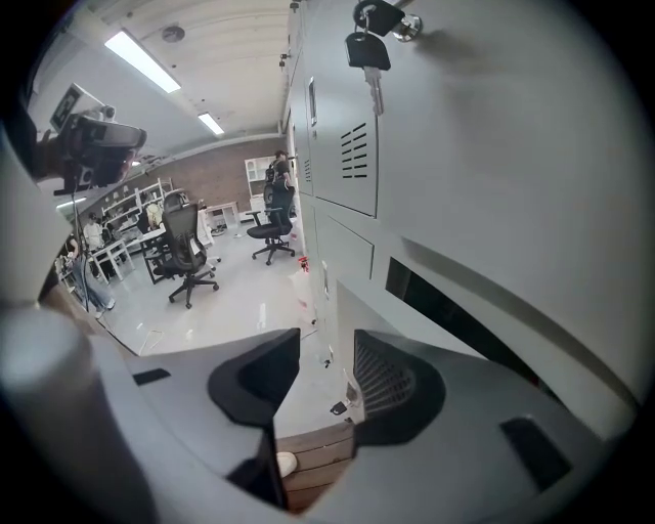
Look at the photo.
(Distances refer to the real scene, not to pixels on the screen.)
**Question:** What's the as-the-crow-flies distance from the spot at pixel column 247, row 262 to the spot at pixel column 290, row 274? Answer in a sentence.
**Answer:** In the real scene, the spot at pixel column 247, row 262 and the spot at pixel column 290, row 274 are separated by 0.84 m, point to point.

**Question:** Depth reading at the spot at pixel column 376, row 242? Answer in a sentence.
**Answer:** The z-distance from the camera to the spot at pixel column 376, row 242 is 0.16 m.

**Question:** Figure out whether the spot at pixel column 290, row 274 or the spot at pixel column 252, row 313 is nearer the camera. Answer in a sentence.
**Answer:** From the camera's viewpoint, the closer of the spot at pixel column 252, row 313 and the spot at pixel column 290, row 274 is the spot at pixel column 252, row 313.

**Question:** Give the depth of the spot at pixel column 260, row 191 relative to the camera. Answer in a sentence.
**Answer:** The photo places the spot at pixel column 260, row 191 at a depth of 4.30 m.

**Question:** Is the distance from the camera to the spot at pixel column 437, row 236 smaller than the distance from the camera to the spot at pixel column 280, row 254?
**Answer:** yes

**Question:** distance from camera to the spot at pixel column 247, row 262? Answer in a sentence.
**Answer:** The photo places the spot at pixel column 247, row 262 at a depth of 2.17 m.

